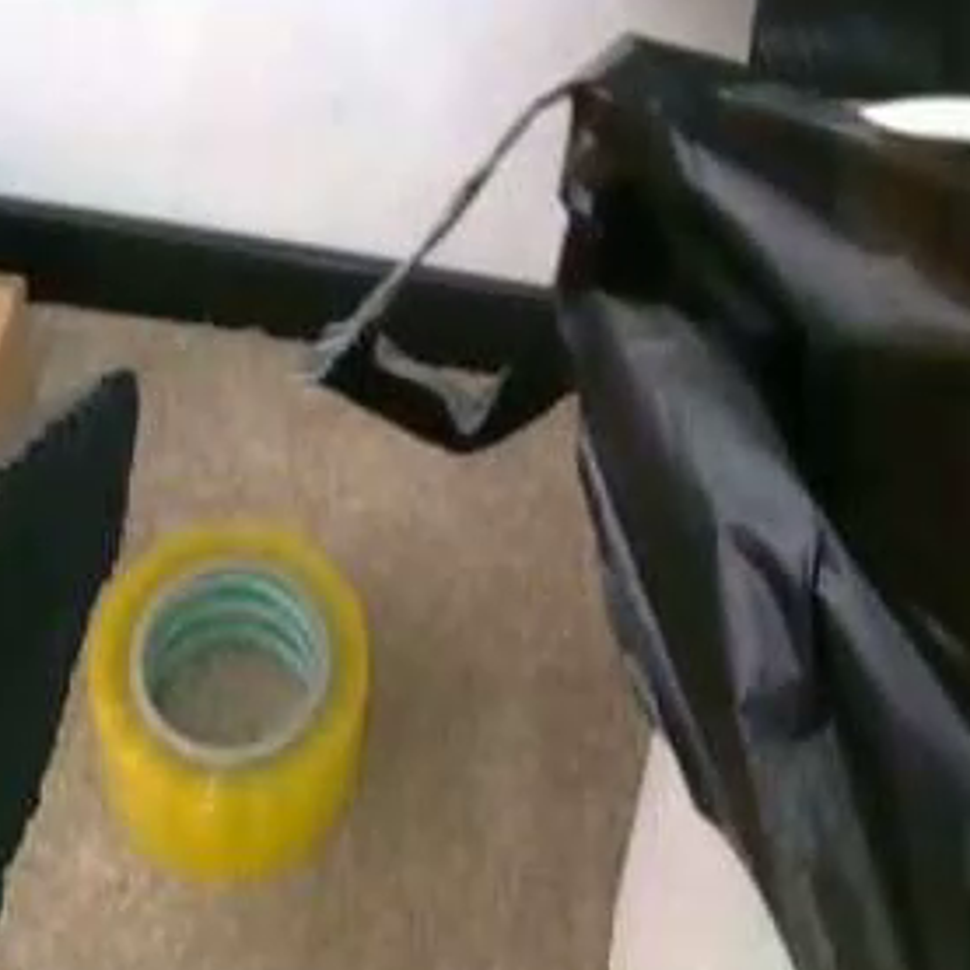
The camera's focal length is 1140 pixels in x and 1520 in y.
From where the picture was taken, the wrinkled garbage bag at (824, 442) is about 0.264 m away.
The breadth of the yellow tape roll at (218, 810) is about 0.114 m.
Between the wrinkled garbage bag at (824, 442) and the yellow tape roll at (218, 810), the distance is 0.296 m.
